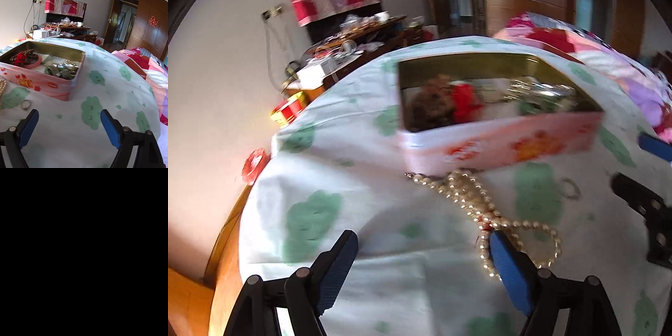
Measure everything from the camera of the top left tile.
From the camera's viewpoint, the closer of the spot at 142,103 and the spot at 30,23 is the spot at 142,103.
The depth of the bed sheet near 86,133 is 11.9cm.
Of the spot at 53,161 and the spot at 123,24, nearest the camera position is the spot at 53,161.
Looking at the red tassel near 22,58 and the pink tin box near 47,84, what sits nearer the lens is the pink tin box.
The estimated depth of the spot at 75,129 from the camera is 12.1cm.
